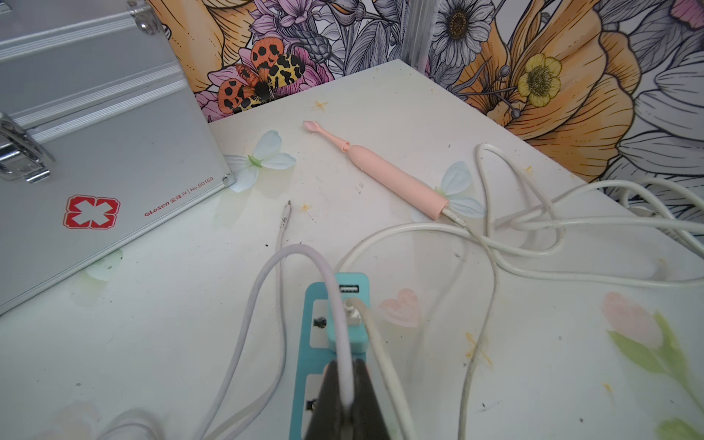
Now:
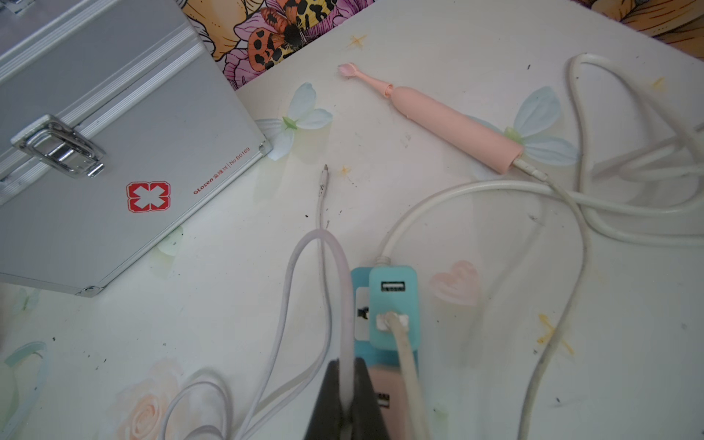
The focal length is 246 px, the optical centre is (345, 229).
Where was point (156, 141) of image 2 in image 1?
[116, 157]
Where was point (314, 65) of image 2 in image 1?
[281, 117]
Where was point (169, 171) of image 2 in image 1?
[121, 188]
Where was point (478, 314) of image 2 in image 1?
[420, 334]
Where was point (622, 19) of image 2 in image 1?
[505, 125]
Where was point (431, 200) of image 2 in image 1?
[380, 237]
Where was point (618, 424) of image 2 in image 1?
[526, 420]
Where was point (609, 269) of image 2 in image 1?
[510, 296]
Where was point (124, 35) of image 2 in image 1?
[112, 59]
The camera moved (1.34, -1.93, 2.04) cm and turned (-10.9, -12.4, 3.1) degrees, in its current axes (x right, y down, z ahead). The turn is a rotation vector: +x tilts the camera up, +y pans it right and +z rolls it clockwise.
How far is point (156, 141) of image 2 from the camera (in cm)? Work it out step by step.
In image 1: (116, 157)
Lens distortion: small
Without the rotation = (116, 157) rotated by (10.9, 12.4, -3.1) degrees = (185, 129)
Shift in x = 185 - 156 = 29 px
Pixels from centre = 185 - 345 = -160 px
Depth = (focal length * move right - pixels from centre * move ahead) / shift = (246 * 1.34 - (-160) * 2.04) / 29 = (329.64 - (-326.4)) / 29 = 656.04 / 29 = 22.6 cm
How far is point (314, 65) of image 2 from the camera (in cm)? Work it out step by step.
In image 1: (281, 117)
Lens distortion: small, but non-square pixels can throw off triangulation
Estimated depth: about 32.4 cm
